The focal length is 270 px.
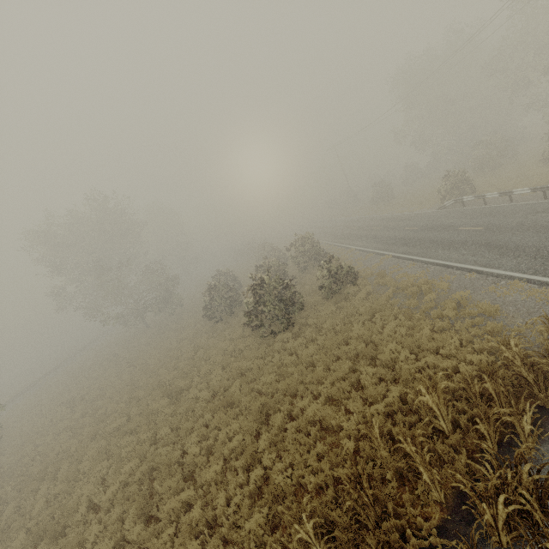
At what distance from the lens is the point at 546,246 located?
11.2 m

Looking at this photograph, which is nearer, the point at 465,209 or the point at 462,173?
the point at 465,209

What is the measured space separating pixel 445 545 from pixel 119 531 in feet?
30.4

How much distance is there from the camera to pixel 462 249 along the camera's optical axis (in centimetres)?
1464

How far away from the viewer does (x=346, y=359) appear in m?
11.3

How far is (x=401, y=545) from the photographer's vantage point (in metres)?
5.23

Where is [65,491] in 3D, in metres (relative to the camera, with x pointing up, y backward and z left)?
(-9.18, -11.59, 8.82)

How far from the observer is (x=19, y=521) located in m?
10.9

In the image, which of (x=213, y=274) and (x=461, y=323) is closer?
(x=461, y=323)

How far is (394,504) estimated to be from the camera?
19.4 ft

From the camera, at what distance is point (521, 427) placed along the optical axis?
543cm

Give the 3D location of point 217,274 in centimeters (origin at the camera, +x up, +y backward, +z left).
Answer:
(-5, -3133, 651)

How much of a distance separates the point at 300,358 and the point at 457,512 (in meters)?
7.48

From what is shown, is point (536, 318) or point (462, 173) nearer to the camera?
point (536, 318)

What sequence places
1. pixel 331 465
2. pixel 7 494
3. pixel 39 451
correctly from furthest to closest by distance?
pixel 39 451 > pixel 7 494 > pixel 331 465

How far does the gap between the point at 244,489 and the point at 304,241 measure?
19980mm

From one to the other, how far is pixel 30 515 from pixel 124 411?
5.12 metres

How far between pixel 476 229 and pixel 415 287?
23.0ft

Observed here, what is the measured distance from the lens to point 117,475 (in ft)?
35.7

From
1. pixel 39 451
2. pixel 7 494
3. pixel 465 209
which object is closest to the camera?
pixel 7 494

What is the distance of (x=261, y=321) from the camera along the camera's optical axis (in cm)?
1623
